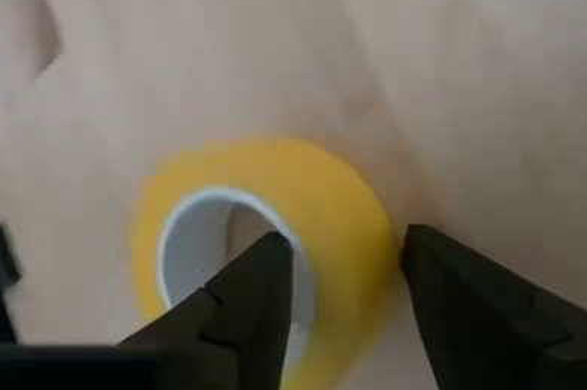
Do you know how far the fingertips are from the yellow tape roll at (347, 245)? 1.7 centimeters
